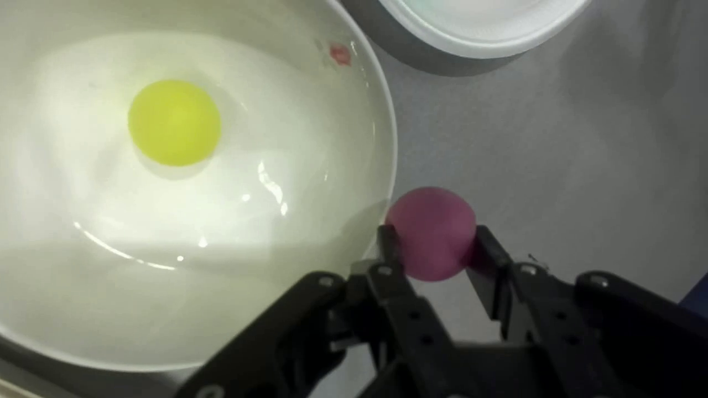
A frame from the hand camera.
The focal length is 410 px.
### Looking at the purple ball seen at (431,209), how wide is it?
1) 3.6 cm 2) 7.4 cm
1)

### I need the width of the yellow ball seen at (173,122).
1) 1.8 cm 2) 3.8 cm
2)

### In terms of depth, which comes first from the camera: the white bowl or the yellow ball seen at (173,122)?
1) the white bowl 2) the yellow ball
2)

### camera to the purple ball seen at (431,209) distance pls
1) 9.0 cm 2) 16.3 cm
2)

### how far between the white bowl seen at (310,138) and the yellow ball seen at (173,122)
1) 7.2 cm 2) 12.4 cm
1)

